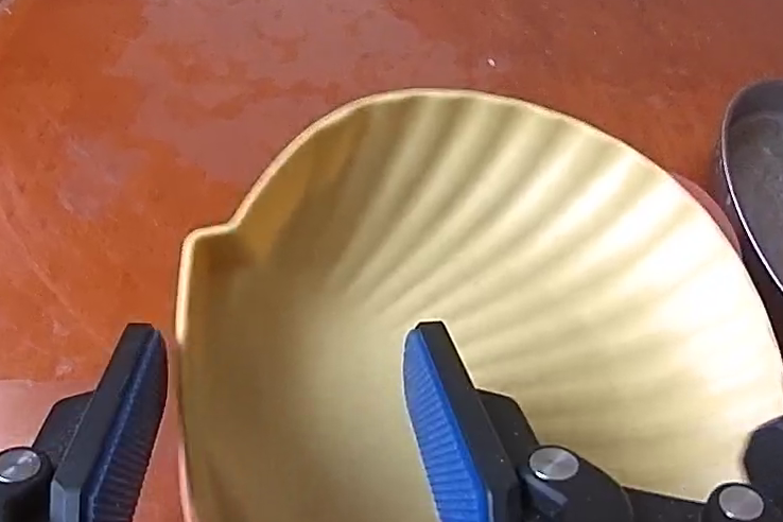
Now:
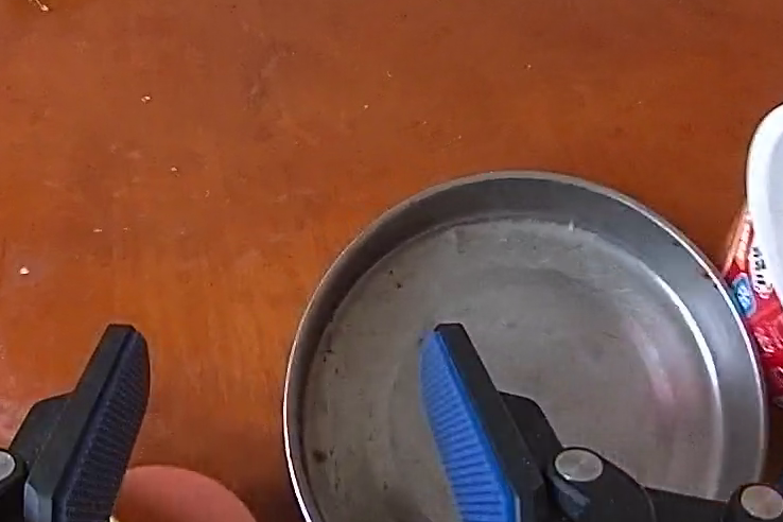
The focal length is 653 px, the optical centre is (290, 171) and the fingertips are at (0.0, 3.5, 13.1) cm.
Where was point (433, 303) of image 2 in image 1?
[765, 162]
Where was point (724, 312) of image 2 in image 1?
out of view
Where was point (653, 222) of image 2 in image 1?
out of view
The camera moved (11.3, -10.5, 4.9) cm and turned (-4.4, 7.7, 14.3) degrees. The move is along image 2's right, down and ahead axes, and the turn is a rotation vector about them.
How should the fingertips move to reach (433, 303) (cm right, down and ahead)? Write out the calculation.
In image 1: (765, 162)
Lens distortion: too large to triangulate
Estimated depth ≈ 18.4 cm
Right of the camera ≈ 4.2 cm
Down from the camera ≈ 3.8 cm
Offset = (right, down, depth) - fingertips = (4.2, 3.8, 18.4) - (0.0, 3.5, 13.1) = (4.2, 0.3, 5.3) cm
Between the fingers? no
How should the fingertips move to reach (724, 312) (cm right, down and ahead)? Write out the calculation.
In image 1: out of view, so can't triangulate
Estimated depth ≈ 16.0 cm
Right of the camera ≈ 12.9 cm
Down from the camera ≈ 4.2 cm
Offset = (right, down, depth) - fingertips = (12.9, 4.2, 16.0) - (0.0, 3.5, 13.1) = (12.9, 0.7, 2.9) cm
Between the fingers? no
